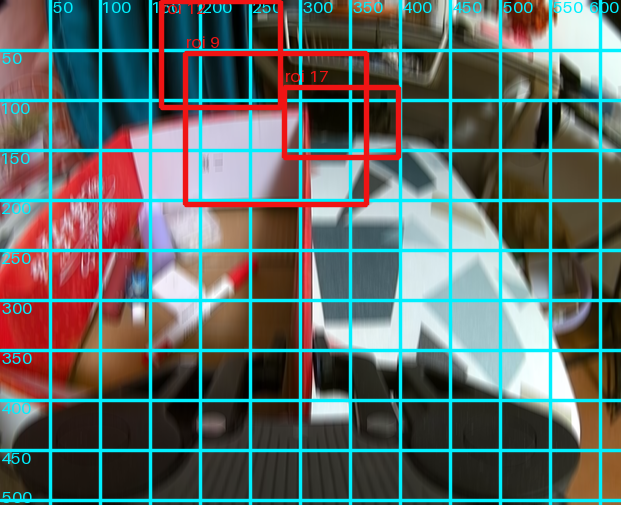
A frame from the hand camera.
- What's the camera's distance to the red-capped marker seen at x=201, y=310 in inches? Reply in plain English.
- I'd estimate 9.4 inches.
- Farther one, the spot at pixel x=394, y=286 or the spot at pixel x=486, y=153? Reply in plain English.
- I think the spot at pixel x=486, y=153.
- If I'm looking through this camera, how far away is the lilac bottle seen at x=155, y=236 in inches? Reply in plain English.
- Its depth is about 10.8 inches.
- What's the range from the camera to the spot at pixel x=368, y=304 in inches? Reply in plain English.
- Looks like 10.4 inches.
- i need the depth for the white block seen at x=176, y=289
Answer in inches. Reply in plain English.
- The camera is 9.5 inches from the white block seen at x=176, y=289.
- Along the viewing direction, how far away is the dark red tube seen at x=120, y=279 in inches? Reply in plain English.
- Around 10.1 inches.
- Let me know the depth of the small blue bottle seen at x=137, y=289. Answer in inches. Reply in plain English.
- It's roughly 9.9 inches from the lens.
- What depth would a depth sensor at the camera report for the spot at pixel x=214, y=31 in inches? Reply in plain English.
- Depth: 17.1 inches.
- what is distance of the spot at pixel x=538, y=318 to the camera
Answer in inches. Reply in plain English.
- 9.5 inches, roughly.
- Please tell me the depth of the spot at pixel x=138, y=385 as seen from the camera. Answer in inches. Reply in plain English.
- 2.7 inches, roughly.
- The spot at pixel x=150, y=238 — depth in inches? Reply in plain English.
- That's 10.8 inches.
